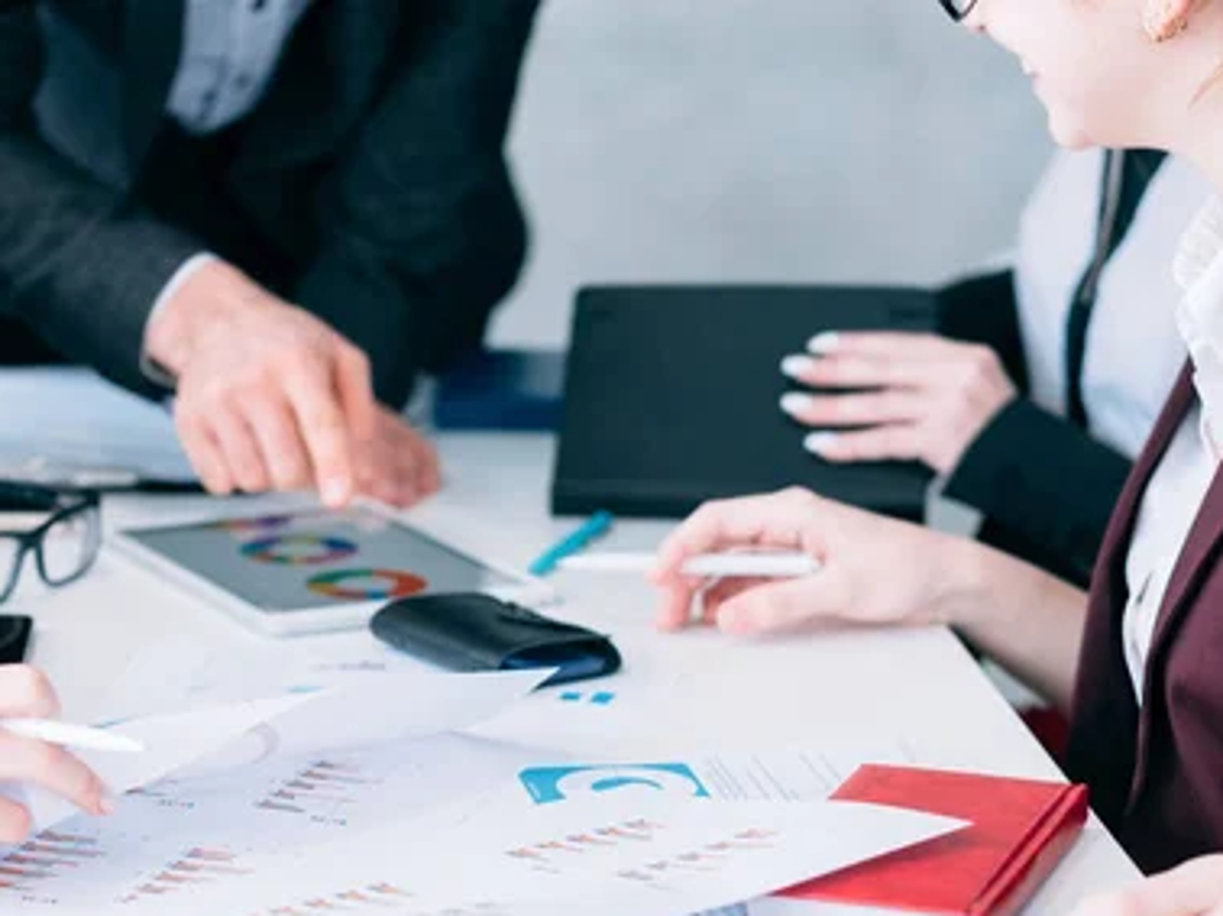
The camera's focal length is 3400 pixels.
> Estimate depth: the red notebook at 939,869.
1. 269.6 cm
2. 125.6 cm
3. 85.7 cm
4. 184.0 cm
2. 125.6 cm
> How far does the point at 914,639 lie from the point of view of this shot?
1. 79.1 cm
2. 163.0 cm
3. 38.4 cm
2. 163.0 cm
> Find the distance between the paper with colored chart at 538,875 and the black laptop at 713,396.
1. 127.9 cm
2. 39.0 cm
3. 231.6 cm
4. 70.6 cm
4. 70.6 cm
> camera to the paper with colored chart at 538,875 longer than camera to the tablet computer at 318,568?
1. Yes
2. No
2. No
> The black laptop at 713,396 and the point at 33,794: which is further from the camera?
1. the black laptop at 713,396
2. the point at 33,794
1. the black laptop at 713,396
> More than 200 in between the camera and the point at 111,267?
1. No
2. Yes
1. No
